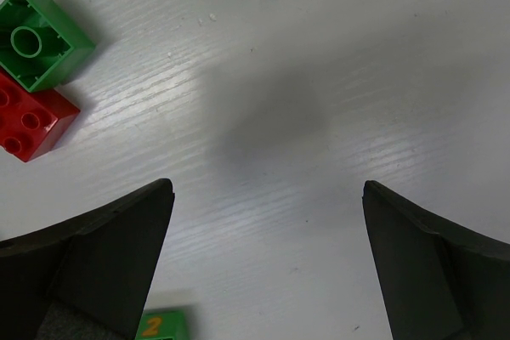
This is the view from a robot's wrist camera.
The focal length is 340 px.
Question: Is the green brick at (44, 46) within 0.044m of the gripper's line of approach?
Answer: No

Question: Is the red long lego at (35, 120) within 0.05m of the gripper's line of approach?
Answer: No

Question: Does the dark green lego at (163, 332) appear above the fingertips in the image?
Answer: No

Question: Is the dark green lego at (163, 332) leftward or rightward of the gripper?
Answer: Left

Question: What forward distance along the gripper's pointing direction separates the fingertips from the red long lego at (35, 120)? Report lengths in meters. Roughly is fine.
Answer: 0.03m

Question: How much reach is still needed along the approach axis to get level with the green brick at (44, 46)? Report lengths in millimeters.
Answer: 46mm

